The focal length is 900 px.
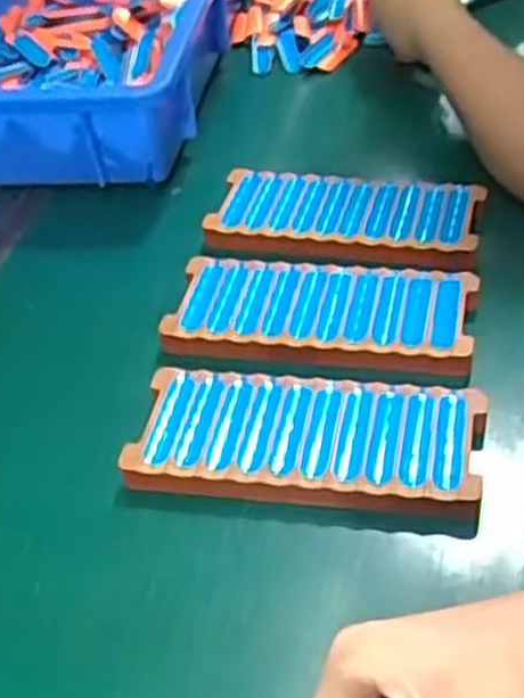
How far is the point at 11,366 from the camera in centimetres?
54.3

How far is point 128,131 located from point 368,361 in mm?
260

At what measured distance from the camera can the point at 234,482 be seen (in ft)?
1.409

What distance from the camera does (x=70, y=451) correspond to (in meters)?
0.491

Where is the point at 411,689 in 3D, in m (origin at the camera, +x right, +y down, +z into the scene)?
(0.038, 0.086, 0.218)

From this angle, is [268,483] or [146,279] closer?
[268,483]

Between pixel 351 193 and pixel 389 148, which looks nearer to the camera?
pixel 351 193

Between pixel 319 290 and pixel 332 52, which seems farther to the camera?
pixel 332 52

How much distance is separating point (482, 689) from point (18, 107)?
53.0 cm

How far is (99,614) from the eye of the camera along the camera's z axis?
40.0 centimetres

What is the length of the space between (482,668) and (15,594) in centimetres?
26.6

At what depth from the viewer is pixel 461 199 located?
605 mm

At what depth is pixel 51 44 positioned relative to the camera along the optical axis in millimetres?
870

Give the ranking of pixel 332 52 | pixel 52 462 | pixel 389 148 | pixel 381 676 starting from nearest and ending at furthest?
pixel 381 676 → pixel 52 462 → pixel 389 148 → pixel 332 52

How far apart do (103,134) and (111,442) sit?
25.1 cm

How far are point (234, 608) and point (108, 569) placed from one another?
0.066 m

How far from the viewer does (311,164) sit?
0.733 meters

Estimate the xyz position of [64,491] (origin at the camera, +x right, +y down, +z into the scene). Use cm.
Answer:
(-10.3, 7.5, 46.8)

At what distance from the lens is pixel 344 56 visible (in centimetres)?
81.9

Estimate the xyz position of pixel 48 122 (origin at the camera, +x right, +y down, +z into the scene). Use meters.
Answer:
(-0.144, -0.152, 0.636)

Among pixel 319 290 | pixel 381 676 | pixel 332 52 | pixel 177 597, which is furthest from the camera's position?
pixel 332 52

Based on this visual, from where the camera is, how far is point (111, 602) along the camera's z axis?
0.404 m

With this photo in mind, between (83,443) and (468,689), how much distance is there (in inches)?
12.56
